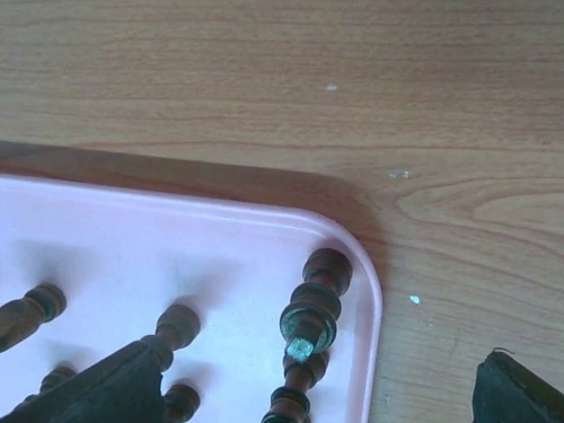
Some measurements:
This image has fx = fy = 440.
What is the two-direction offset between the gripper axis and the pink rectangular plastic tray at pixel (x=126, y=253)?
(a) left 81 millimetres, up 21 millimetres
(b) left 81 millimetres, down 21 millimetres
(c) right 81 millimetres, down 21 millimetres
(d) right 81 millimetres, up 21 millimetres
b
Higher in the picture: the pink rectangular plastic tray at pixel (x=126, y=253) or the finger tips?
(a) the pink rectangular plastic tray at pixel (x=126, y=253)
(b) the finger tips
a
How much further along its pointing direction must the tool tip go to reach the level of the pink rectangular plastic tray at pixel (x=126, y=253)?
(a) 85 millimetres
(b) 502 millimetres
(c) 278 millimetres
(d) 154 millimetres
a
